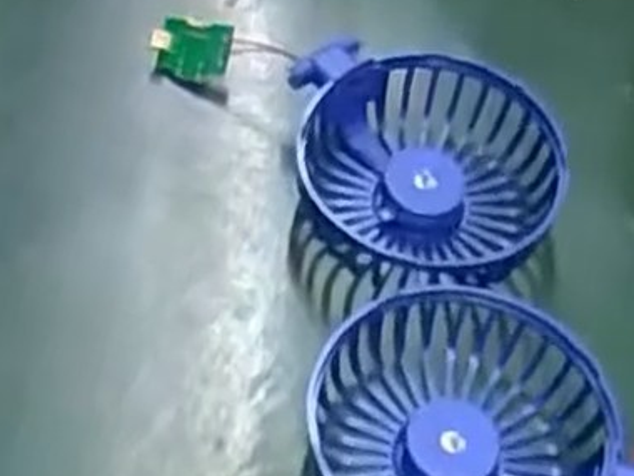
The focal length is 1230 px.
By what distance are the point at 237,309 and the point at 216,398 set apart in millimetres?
33

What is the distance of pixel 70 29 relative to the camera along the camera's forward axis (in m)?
0.466

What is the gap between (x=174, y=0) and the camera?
1.605 feet

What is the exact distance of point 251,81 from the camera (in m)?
0.476

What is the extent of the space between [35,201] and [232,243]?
71 millimetres

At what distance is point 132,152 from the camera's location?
445 millimetres

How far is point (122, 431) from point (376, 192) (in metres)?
0.124

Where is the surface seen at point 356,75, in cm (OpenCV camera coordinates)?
(1.3, -5.8, 44.1)

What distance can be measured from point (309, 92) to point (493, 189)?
7.3cm

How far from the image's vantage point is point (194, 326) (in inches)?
16.13

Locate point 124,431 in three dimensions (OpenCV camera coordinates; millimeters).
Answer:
(-60, 60, 382)

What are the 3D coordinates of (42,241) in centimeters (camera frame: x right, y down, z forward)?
(-9.4, 0.1, 41.5)

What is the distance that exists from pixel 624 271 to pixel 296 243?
114 mm

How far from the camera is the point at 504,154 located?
451 mm

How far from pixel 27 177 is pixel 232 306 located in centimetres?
8.7

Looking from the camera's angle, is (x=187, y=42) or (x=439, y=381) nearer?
(x=439, y=381)

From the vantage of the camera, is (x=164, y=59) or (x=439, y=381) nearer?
(x=439, y=381)

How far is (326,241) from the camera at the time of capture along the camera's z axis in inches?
16.84

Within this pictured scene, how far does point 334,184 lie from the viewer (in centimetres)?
44.0

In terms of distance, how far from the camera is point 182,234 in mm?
427
